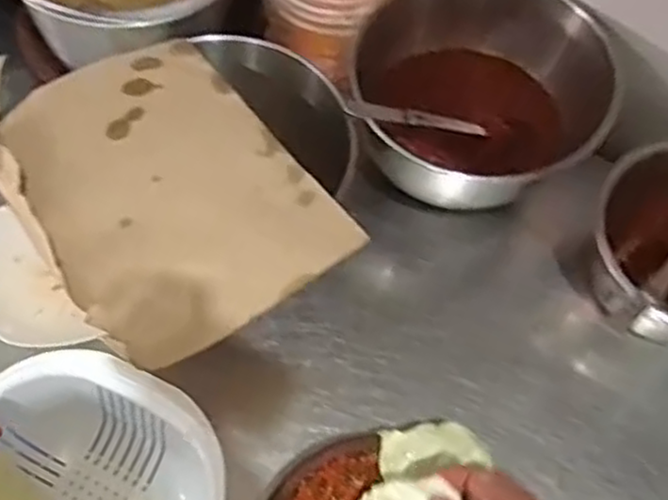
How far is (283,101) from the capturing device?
558 mm

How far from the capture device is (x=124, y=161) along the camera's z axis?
534mm

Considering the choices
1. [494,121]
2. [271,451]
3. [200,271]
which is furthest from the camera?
[494,121]

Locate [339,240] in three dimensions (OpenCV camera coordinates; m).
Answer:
(0.001, -0.005, 0.513)

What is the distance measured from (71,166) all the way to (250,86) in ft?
0.491

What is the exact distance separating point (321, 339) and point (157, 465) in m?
0.179

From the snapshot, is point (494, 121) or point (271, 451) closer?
point (271, 451)

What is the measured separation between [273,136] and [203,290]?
0.450ft

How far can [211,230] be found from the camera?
51.8 centimetres

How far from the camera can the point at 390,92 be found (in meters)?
0.695

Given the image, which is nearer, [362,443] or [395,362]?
[362,443]

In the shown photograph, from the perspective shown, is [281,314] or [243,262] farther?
[281,314]

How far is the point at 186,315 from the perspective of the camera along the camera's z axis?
478mm

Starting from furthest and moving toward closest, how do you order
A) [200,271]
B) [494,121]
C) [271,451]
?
[494,121] > [271,451] > [200,271]

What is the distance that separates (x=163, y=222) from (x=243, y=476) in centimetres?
22.3

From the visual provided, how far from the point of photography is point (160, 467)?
51.6 cm

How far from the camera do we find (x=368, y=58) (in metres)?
0.665

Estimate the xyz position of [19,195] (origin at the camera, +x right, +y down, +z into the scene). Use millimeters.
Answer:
(-227, -40, 493)

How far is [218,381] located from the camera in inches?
23.16

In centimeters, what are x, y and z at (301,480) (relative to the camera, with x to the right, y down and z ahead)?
(-2.4, 16.7, 50.6)

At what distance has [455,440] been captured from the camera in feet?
1.767

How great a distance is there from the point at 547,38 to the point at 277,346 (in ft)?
1.087

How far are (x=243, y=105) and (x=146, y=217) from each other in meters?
0.118
